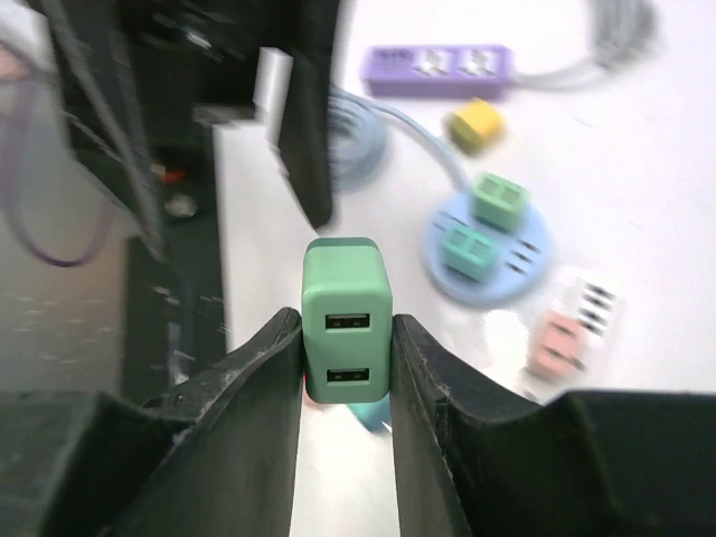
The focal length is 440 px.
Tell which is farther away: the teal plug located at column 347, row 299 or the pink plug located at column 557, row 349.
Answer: The farther one is the pink plug.
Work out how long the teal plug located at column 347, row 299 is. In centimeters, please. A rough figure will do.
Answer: Approximately 5 cm.
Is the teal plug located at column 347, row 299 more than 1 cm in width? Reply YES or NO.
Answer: YES
